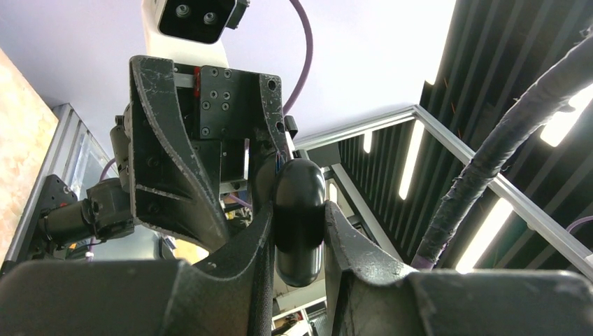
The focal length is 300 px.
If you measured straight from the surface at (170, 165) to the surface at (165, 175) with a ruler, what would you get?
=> I get 9 mm.
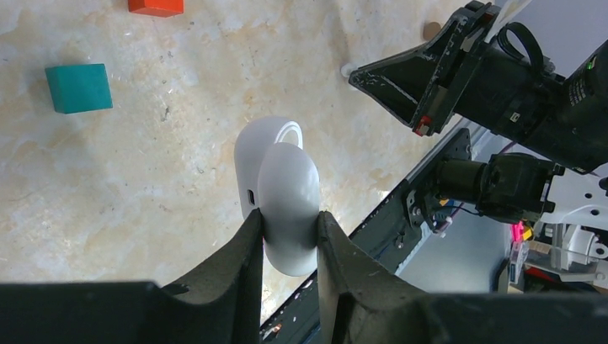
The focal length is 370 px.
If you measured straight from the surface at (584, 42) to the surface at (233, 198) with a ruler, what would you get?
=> I get 641 mm.
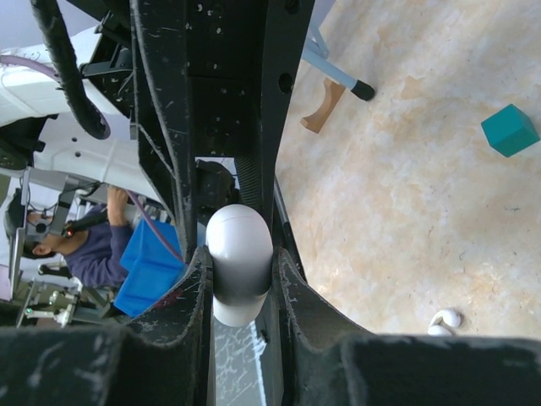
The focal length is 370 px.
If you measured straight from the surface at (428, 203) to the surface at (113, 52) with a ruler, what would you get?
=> I get 304 mm.
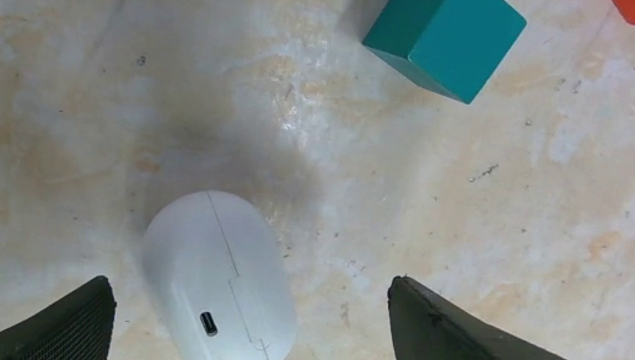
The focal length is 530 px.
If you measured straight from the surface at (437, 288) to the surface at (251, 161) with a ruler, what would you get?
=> I get 93 mm.
